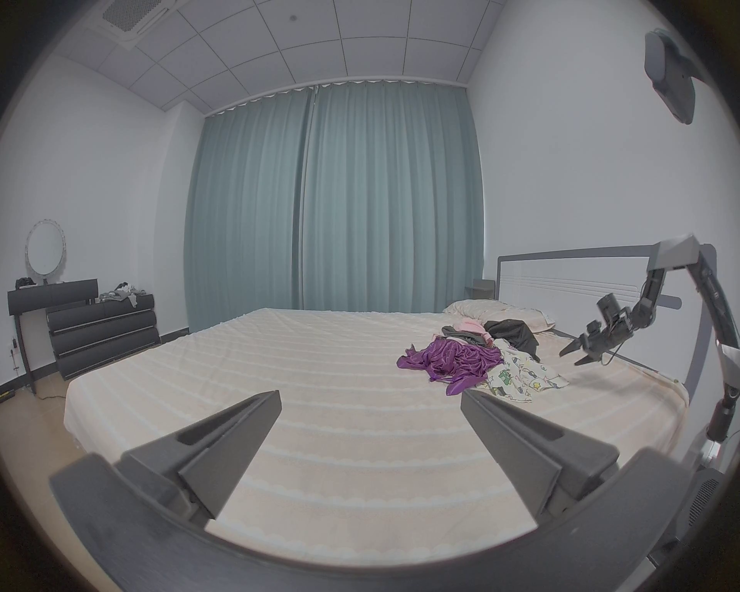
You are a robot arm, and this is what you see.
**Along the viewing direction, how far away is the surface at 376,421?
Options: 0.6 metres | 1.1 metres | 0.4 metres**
0.4 metres

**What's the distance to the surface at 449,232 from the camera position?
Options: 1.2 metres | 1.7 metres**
1.7 metres

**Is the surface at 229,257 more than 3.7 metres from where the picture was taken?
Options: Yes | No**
No

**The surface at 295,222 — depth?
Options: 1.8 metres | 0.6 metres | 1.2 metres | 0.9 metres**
1.8 metres

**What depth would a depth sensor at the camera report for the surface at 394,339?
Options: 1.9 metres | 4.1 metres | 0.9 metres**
0.9 metres

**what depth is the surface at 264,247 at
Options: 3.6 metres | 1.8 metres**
1.8 metres

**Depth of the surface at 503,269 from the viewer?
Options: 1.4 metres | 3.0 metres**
1.4 metres

